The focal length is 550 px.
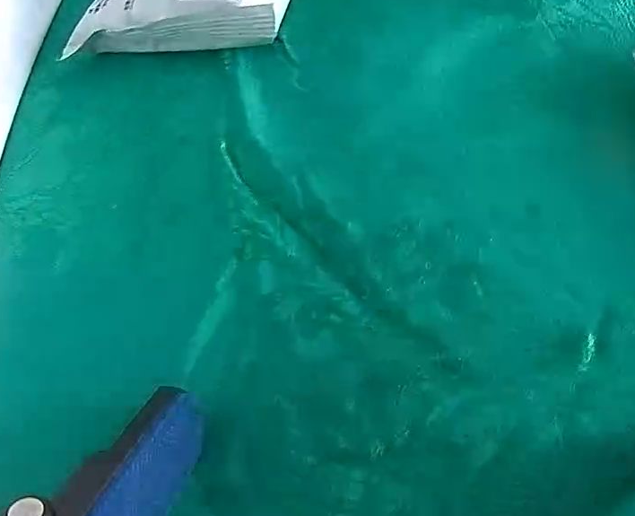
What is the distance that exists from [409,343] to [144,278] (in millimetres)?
68

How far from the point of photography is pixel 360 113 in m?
0.155

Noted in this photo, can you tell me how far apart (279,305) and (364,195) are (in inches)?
1.43

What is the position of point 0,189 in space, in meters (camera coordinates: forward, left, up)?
(0.162, 0.107, 0.021)

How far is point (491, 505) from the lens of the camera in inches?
3.94

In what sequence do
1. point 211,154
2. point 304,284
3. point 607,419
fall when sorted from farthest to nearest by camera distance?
point 211,154 → point 304,284 → point 607,419

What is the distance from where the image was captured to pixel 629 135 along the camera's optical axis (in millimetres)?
141

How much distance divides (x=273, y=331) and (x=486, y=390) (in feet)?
0.162

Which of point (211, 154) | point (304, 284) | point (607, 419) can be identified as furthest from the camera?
point (211, 154)

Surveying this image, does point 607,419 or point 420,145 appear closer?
point 607,419

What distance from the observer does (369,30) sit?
0.175 m

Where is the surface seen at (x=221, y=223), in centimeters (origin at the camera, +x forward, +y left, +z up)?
(14.3, 2.5, 0.9)

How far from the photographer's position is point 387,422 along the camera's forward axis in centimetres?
11.2

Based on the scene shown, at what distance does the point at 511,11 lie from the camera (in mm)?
174

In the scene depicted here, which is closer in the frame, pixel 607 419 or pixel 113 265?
pixel 607 419

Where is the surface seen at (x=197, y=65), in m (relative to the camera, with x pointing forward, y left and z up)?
(0.176, 0.042, 0.063)

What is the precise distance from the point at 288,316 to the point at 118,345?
0.142 feet

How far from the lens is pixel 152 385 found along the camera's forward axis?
12.3 cm

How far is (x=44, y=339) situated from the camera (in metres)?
0.133

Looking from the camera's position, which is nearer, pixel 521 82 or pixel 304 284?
pixel 304 284

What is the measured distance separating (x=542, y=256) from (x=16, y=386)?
0.138 meters

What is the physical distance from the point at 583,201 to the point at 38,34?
0.213 metres

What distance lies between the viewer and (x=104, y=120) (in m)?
0.169
